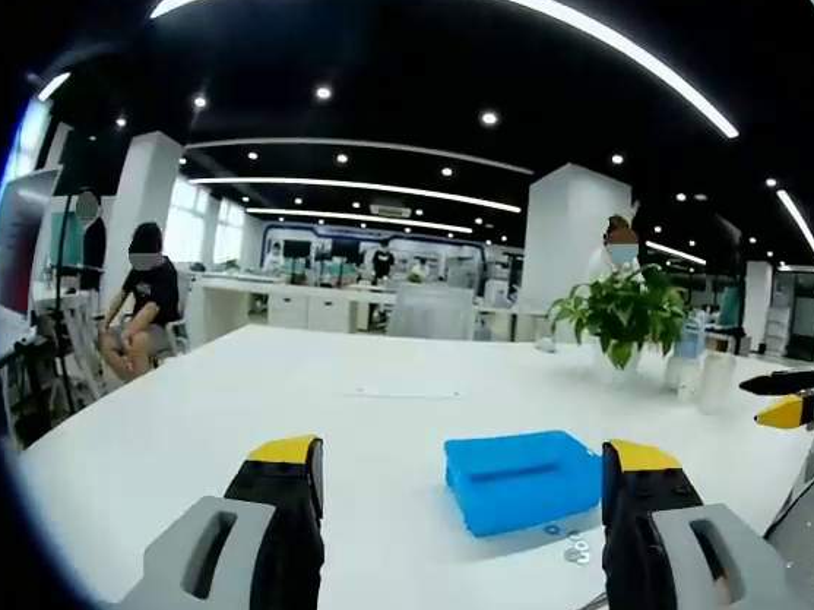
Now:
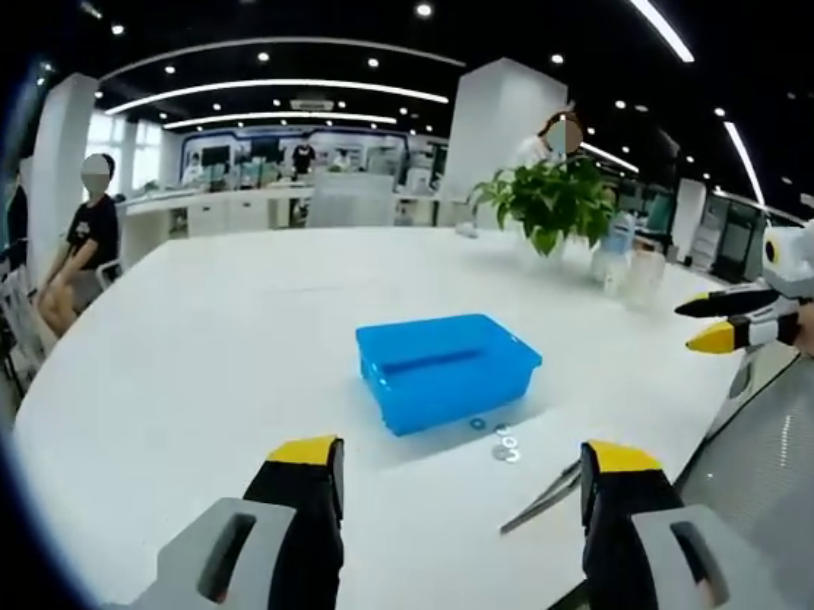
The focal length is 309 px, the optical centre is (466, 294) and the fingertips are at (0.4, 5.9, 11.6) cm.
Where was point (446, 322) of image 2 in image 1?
[528, 438]
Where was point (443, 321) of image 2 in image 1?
[526, 437]
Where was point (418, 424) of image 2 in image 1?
[498, 528]
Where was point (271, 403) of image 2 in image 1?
[354, 497]
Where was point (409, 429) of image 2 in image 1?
[489, 532]
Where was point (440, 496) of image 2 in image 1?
[513, 589]
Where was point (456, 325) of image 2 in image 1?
[538, 441]
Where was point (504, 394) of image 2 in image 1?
[579, 503]
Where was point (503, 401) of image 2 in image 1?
[577, 509]
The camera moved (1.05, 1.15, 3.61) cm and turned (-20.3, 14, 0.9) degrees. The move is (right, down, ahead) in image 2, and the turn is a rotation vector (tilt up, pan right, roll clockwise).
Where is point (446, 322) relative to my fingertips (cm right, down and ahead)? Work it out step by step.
Match in image 1: (528, 438)
Lens distortion: small
With the camera's turn undone = (528, 438) rotated by (20.3, -14, -0.9) degrees = (450, 317)
Shift in y = 317 - 322 = -5 px, too small to triangulate
Depth ≈ 36.9 cm
Right of the camera = (x - centre x) × depth / focal length = (446 - 466) × 36.9 / 309 = -2.4 cm
Down from the camera = (y - centre y) × depth / focal length = (322 - 294) × 36.9 / 309 = 3.3 cm
Offset = (right, down, depth) - fingertips = (-2.4, 3.3, 36.9) - (0.4, 5.9, 11.6) = (-2.8, -2.6, 25.3) cm
Would the fingertips close on that exact spot? no
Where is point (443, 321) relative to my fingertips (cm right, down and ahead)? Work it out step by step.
Match in image 1: (526, 437)
Lens distortion: small
With the camera's turn undone = (526, 437) rotated by (20.3, -14, -0.9) degrees = (448, 317)
Shift in x = 448 - 443 = 5 px, too small to triangulate
Depth ≈ 36.6 cm
Right of the camera = (x - centre x) × depth / focal length = (443 - 466) × 36.6 / 309 = -2.7 cm
Down from the camera = (y - centre y) × depth / focal length = (321 - 294) × 36.6 / 309 = 3.2 cm
Offset = (right, down, depth) - fingertips = (-2.7, 3.2, 36.6) - (0.4, 5.9, 11.6) = (-3.1, -2.7, 25.0) cm
Would the fingertips close on that exact spot? no
